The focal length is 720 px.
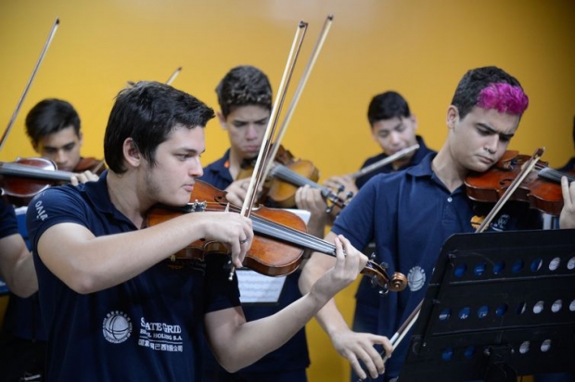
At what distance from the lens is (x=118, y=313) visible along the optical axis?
160 centimetres

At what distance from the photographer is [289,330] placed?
67.1 inches

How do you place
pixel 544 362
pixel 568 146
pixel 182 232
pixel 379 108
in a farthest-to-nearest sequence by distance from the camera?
pixel 568 146 → pixel 379 108 → pixel 544 362 → pixel 182 232

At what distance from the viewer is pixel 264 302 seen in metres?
2.40

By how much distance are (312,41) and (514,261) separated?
2.45 meters

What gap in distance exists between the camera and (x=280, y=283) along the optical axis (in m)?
2.40

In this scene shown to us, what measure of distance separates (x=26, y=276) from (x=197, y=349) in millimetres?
990

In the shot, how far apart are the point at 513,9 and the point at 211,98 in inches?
71.8

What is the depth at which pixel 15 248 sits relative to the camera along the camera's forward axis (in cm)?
250

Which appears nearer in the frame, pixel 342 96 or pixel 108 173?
pixel 108 173

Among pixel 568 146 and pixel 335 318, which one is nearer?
pixel 335 318

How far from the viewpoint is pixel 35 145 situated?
3102 millimetres

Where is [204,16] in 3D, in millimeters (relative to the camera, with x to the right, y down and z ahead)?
(-427, -899, 3719)

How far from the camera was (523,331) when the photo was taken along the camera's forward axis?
1.77 meters

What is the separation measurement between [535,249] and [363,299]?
1265mm

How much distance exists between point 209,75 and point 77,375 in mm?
2388

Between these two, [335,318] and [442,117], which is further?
[442,117]

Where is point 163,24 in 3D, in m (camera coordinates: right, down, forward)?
(-0.63, -0.85, 3.67)

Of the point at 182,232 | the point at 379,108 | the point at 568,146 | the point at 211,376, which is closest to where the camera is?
the point at 182,232

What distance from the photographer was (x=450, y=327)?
5.54ft

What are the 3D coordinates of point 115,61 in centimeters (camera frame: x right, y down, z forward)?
(-86, -64, 360)

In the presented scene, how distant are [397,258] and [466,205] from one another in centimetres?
26

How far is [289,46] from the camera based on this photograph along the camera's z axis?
12.6 ft
